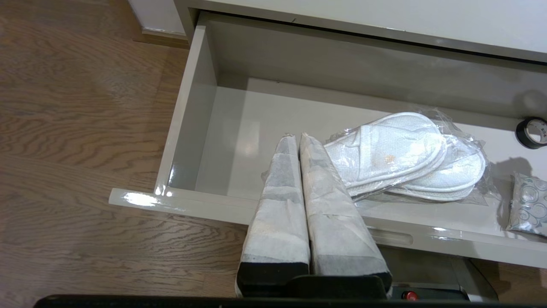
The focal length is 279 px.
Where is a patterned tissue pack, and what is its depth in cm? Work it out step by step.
Position in the image: (530, 206)
Edges: (526, 232), (534, 177)
Size in the image = sqrt((534 - 526)**2 + (232 - 177)**2) = 56 px
Actual size ~ 10.4 cm
Depth = focal length * actual size / size in the image = 279 * 10.4 / 56 = 51.8 cm
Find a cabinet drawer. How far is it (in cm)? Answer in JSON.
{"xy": [187, 128], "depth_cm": 44.0}
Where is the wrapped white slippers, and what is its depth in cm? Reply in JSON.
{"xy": [397, 154], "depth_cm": 48.0}
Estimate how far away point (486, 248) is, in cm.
35.8
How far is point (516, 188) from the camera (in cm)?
53.0
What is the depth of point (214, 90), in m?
0.57
